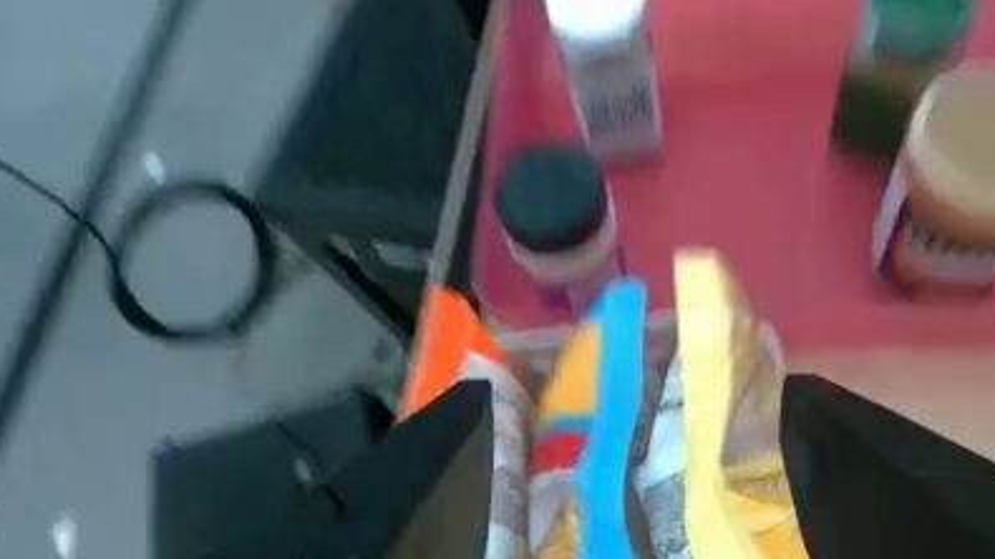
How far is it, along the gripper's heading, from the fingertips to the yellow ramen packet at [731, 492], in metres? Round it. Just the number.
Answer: 0.09
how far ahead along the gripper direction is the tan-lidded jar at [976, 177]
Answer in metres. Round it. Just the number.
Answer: 0.18
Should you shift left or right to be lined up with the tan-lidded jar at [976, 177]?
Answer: right
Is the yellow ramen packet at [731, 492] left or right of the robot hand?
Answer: right
